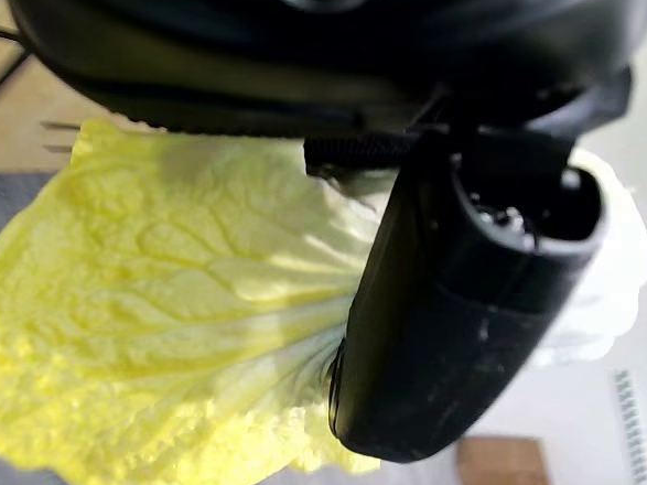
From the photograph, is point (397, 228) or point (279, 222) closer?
point (397, 228)

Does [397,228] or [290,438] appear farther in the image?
[290,438]

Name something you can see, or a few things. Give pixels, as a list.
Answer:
- yellow leaves (157, 318)

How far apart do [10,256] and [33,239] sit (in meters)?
0.010

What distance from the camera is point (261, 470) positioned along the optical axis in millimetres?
107

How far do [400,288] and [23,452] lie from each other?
0.120m

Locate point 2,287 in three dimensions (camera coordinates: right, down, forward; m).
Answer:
(-0.086, 0.012, 0.093)

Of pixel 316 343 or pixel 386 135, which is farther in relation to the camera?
pixel 316 343

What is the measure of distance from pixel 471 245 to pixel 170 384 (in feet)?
0.276

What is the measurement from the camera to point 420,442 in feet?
0.243

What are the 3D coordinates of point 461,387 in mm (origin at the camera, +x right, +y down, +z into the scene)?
(28, 29, 65)

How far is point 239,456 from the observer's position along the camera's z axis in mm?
103

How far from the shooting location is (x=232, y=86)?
1.62 inches

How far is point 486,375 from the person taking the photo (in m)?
0.063

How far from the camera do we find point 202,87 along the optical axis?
0.042 m

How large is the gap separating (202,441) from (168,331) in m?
0.037

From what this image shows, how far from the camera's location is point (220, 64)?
0.126 ft

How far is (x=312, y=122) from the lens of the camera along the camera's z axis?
52 millimetres
